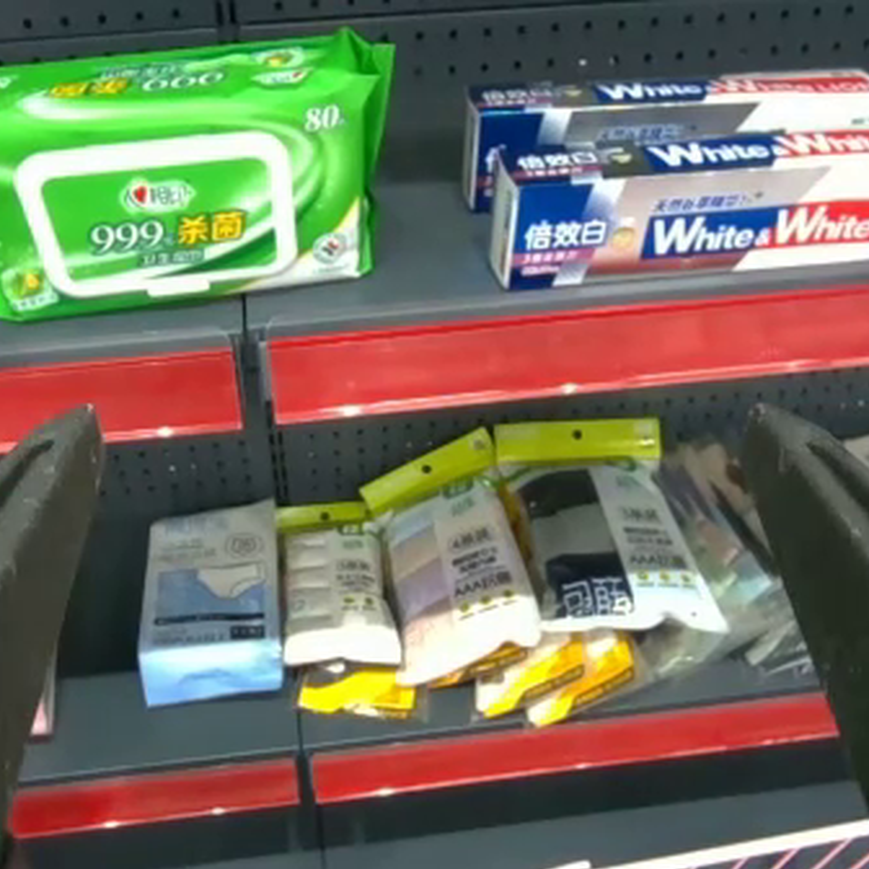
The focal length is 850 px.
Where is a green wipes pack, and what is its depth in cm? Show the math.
Position in the image: (161, 169)
Endpoints: (133, 56), (158, 301)
Size in pixels = √((158 - 133)² + (301 - 56)²) = 246 px
Actual size ≈ 11.2 cm
Distance = focal length × actual size / size in pixels = 850 × 11.2 / 246 = 38.7 cm
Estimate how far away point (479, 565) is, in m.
0.797
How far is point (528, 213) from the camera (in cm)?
41.2
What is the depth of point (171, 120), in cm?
36.0
